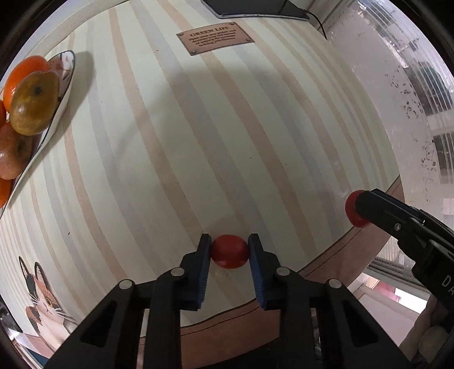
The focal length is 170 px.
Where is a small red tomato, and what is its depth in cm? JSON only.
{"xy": [229, 251], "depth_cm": 10.8}
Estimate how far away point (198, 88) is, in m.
0.128
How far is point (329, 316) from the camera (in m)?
0.047
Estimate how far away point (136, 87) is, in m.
0.121
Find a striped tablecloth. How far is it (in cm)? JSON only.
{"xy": [199, 142], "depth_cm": 12.8}
